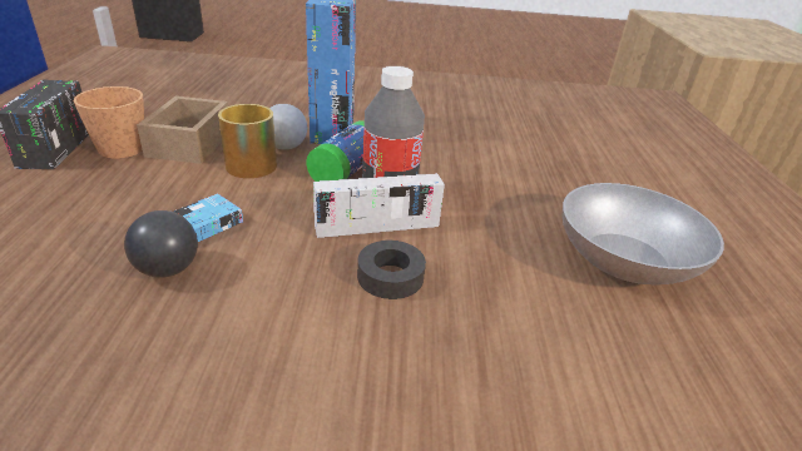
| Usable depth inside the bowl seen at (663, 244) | 4.2 cm |
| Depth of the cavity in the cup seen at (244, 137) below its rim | 6.4 cm |
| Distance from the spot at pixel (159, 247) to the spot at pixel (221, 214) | 9.6 cm |
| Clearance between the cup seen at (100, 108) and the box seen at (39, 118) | 1.6 cm |
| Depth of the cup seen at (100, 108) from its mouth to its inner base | 5.9 cm |
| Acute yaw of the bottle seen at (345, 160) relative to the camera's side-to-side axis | 64° |
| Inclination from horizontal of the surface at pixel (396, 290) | 90° |
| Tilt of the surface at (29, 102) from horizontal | 0° |
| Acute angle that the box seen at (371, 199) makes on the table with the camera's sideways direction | 15° |
